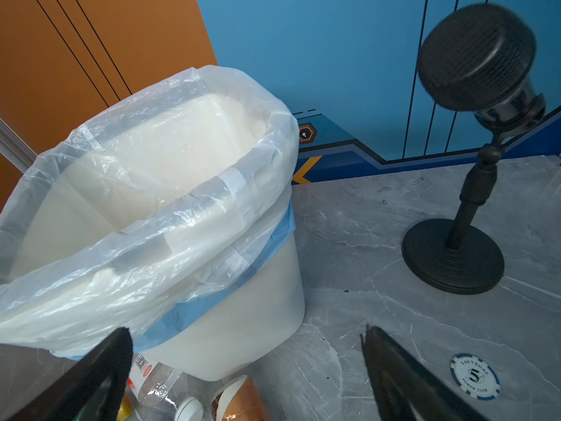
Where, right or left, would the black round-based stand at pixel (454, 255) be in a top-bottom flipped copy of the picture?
right
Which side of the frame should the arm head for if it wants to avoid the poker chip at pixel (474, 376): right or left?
left
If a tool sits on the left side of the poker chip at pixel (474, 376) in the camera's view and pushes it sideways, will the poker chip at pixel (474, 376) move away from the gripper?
yes
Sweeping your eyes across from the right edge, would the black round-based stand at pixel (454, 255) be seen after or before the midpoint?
before
